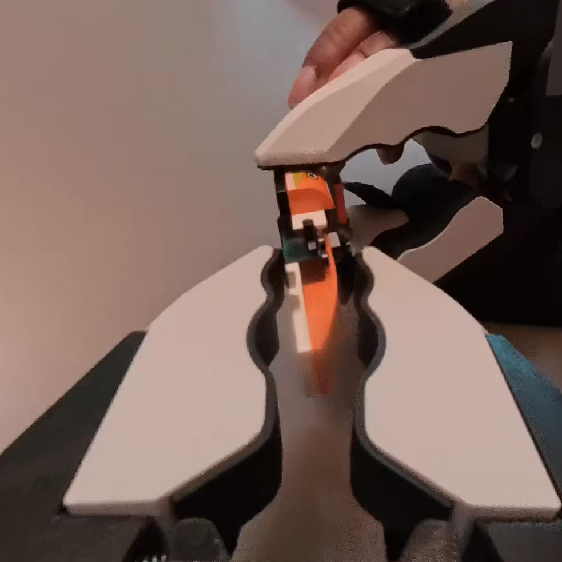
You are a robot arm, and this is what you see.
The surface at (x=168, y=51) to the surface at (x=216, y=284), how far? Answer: ~28.4 centimetres.
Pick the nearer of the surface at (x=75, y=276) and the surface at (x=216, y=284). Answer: The surface at (x=216, y=284).
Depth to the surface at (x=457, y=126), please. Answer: ~15.4 centimetres.
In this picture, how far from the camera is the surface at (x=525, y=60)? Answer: ~15.3 centimetres.
